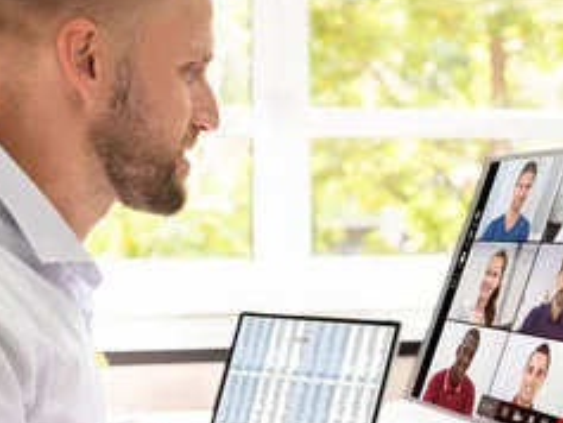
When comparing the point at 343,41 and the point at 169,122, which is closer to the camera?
the point at 169,122

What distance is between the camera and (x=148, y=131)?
1.05m

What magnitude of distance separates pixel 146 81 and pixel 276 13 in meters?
1.51

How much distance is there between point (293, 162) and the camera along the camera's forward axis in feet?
8.21

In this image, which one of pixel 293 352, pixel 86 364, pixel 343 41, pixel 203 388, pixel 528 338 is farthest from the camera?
pixel 343 41

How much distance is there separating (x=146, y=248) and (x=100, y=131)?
4.79 feet

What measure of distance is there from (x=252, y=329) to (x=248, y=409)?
0.14 m

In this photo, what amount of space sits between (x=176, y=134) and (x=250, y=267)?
4.74 feet

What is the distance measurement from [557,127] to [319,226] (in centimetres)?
65

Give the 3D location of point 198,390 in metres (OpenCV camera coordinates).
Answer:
(-0.17, 0.37, 2.12)

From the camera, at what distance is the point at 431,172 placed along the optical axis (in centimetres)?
262

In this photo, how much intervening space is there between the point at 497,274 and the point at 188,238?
133 centimetres

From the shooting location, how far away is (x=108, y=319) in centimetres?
239

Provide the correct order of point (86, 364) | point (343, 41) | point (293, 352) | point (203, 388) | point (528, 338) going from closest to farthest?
1. point (86, 364)
2. point (528, 338)
3. point (293, 352)
4. point (203, 388)
5. point (343, 41)

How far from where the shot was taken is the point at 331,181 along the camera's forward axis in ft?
8.40

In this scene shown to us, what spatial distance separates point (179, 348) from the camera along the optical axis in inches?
83.1

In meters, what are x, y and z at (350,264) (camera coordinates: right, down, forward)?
(0.17, 0.13, 2.57)

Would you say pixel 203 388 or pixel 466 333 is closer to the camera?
pixel 466 333

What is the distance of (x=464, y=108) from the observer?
264 cm

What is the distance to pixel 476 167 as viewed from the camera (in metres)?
2.66

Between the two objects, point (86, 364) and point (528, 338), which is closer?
point (86, 364)

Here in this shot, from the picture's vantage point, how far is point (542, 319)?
1139 mm

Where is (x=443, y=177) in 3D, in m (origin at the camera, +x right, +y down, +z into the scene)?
(0.39, -0.08, 2.63)
